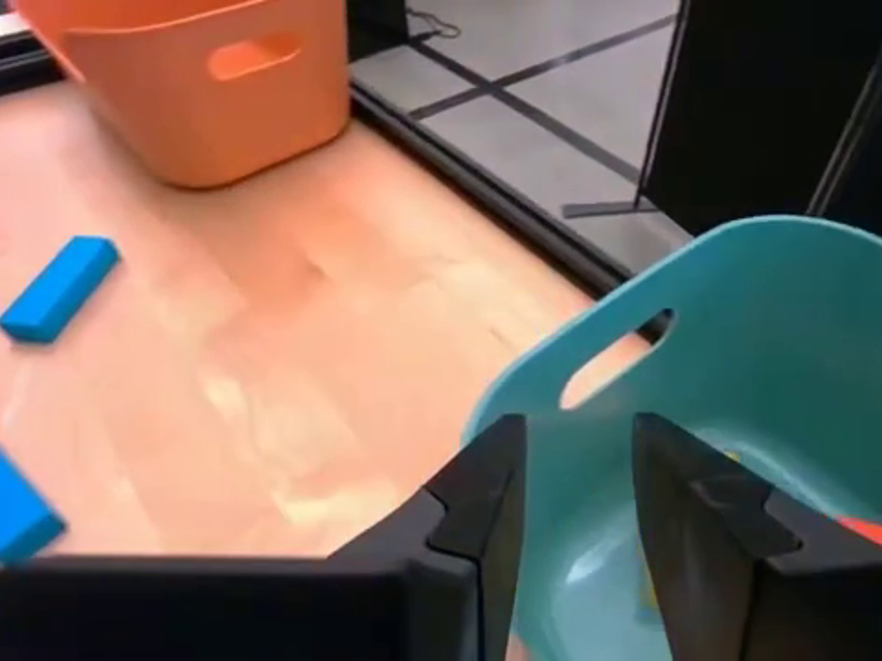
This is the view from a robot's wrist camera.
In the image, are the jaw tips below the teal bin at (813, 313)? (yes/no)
Yes.
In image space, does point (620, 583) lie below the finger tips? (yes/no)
Yes.
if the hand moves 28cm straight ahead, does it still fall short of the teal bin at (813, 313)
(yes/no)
No.
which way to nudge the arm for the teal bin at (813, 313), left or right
The answer is right.
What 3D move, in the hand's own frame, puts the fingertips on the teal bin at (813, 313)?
Move 10.7cm to the right, 2.1cm down and 13.4cm forward.
